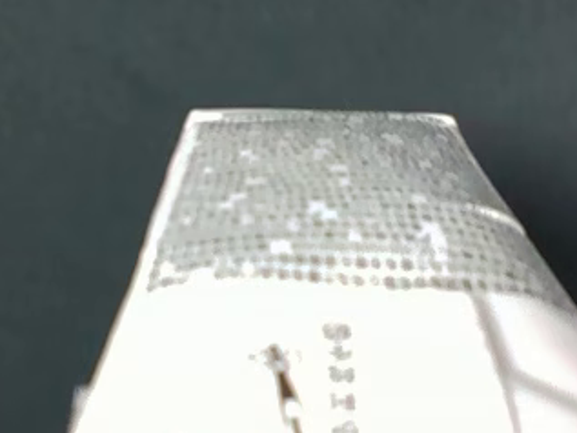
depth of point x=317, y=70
32.1 centimeters

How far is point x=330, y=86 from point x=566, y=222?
8.2 centimeters

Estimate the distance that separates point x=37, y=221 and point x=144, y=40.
6.2 centimeters

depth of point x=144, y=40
31.7 centimeters

